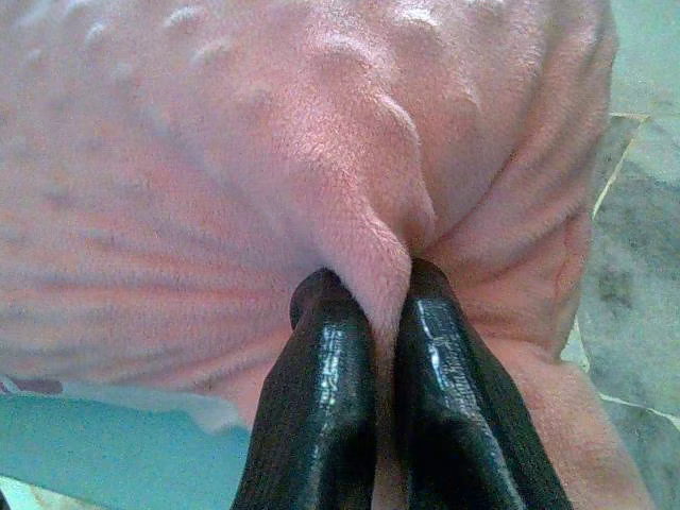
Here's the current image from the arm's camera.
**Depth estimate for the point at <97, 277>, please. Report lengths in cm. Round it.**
12 cm

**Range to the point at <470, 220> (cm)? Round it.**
10 cm

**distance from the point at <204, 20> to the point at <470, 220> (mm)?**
84 mm

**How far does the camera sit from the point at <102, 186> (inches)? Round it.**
5 in

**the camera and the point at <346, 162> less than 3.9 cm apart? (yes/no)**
no

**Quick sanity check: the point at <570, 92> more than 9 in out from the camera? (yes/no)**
no

